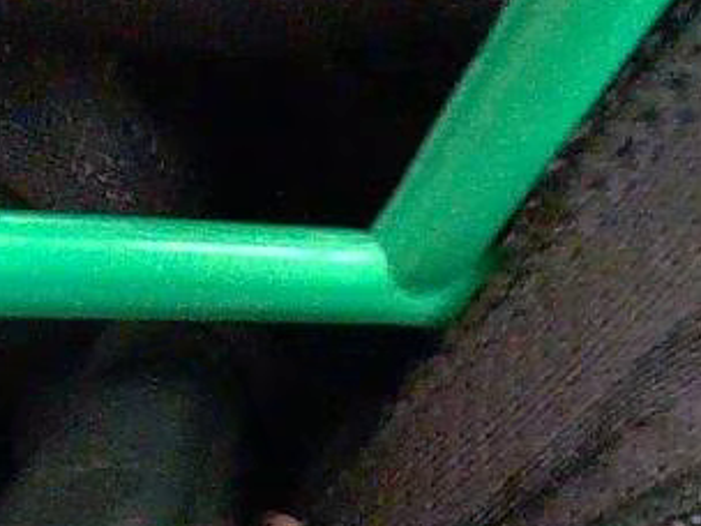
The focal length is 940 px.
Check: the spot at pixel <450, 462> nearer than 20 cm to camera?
Yes
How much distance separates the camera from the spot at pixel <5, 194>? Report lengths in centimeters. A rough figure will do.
9 cm
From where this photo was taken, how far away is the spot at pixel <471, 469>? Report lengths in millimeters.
63 mm
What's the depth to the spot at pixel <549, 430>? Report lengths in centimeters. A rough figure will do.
6 cm
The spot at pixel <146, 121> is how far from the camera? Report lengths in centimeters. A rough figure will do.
9 cm
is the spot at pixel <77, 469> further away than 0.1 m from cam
No
